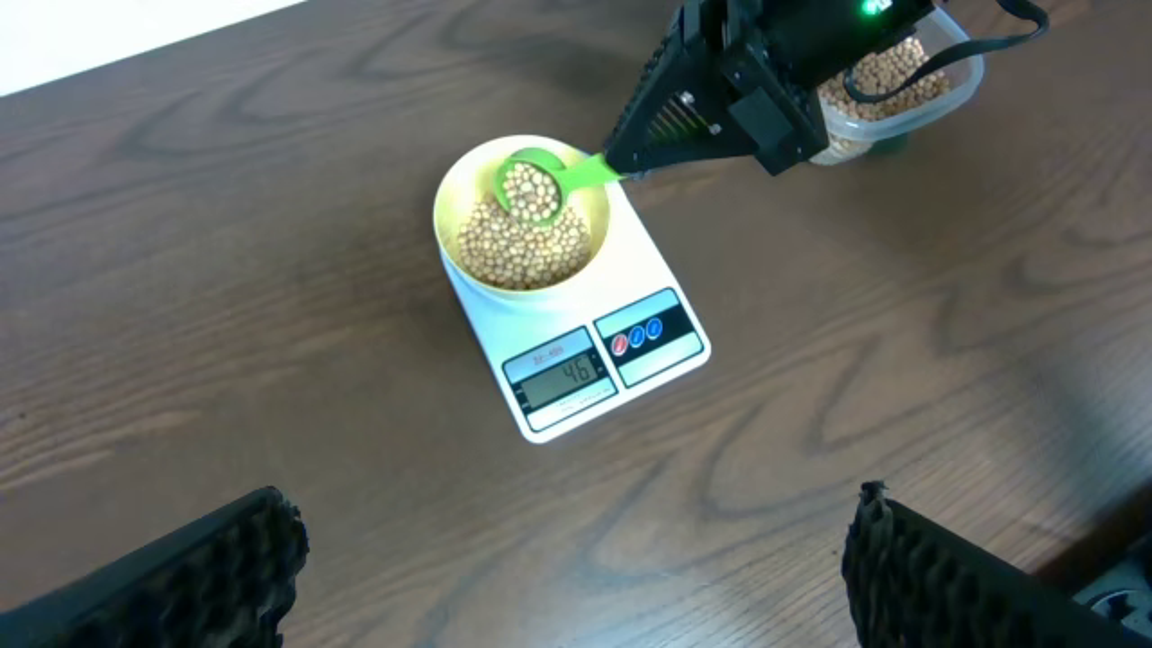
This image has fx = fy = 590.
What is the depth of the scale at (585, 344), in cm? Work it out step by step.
Physical size ≈ 15.1 cm
Edge pixels: (483, 350), (664, 260)
Size in pixels = √((664 - 483)² + (350 - 260)²) = 202 px
Distance = focal length · physical size / size in pixels = 590 · 15.1 / 202 = 44.1 cm
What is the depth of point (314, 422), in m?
0.413
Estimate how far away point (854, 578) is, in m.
0.099
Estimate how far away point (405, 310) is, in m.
0.445
